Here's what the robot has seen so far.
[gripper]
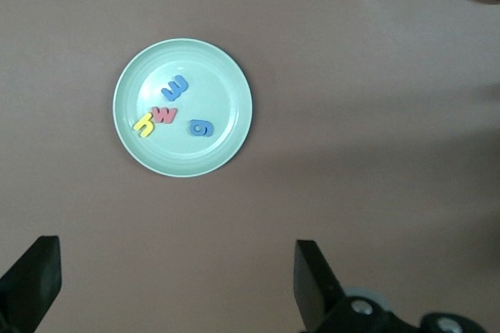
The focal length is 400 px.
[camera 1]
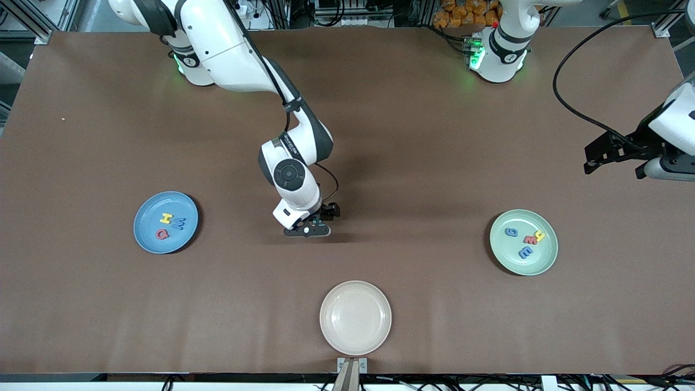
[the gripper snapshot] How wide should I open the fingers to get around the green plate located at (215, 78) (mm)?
200
